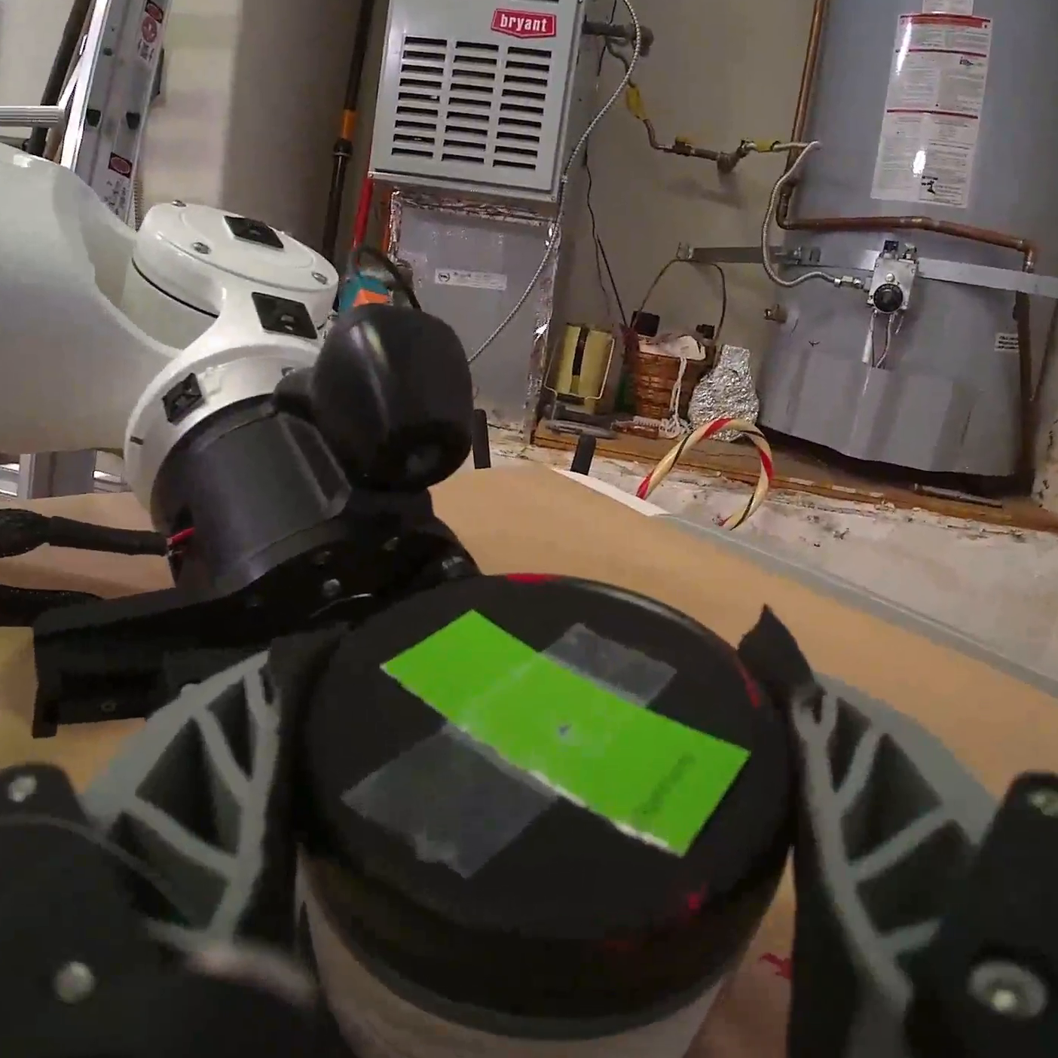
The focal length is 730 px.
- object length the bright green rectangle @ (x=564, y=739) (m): 0.047
